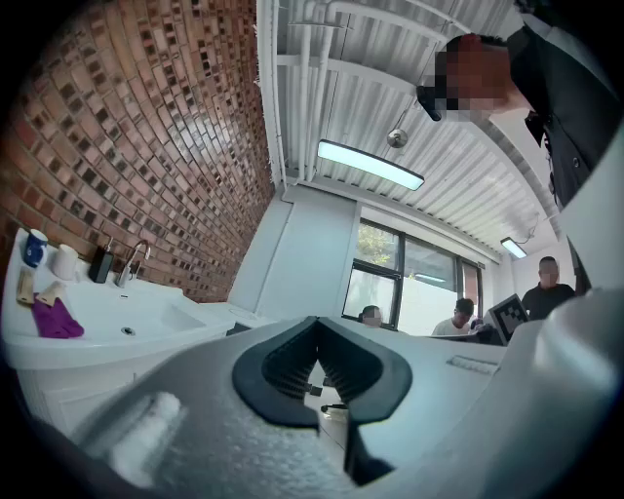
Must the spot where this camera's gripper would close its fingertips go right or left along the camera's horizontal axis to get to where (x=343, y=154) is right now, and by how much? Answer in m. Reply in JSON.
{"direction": "right", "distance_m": 0.297}

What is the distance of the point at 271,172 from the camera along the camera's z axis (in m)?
1.840

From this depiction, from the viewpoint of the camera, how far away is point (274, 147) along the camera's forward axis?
1.615m

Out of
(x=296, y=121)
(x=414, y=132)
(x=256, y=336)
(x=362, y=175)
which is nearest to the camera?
(x=256, y=336)

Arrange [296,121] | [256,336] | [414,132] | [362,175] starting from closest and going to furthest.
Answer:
[256,336] → [414,132] → [296,121] → [362,175]

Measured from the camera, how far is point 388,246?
2477mm

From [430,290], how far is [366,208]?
6.356 ft

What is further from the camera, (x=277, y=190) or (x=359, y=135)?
(x=277, y=190)

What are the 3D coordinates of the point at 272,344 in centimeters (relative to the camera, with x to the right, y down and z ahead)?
(-2.1, 5.0, 6.6)

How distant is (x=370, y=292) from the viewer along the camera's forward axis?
2156 millimetres

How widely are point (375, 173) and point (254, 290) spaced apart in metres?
1.958

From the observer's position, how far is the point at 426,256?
8.173 feet

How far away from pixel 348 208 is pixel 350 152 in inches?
39.91

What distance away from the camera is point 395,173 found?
1.375 metres

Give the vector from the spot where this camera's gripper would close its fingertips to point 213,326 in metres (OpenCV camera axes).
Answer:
(-0.535, 0.362, 0.516)

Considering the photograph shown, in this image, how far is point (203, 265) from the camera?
3.510 feet

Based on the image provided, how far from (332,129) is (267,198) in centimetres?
126.0

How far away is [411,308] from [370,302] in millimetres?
779

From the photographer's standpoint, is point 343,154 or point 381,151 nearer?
point 343,154

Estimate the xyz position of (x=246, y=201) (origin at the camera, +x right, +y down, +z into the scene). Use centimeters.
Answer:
(-73.3, -49.0, 147.4)

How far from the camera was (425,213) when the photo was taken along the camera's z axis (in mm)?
2249

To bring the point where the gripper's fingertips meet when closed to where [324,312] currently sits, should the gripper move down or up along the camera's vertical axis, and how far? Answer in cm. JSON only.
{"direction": "down", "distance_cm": 74.4}

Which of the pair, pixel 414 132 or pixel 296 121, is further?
pixel 296 121

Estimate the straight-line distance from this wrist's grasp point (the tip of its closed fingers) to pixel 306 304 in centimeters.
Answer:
172.3

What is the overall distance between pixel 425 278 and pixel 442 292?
0.500 m

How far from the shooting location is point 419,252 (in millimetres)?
2504

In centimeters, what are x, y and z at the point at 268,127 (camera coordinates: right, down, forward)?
(-48.5, -127.5, 128.3)
